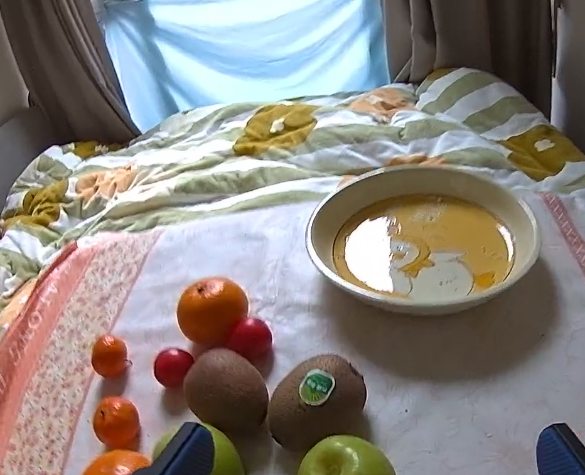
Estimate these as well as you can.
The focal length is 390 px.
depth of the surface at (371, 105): 1107 millimeters.
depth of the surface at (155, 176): 1072 millimeters.
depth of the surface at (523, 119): 860 millimeters.
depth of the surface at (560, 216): 320 millimeters.
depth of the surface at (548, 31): 1002 millimeters.
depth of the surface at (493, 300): 264 millimeters.
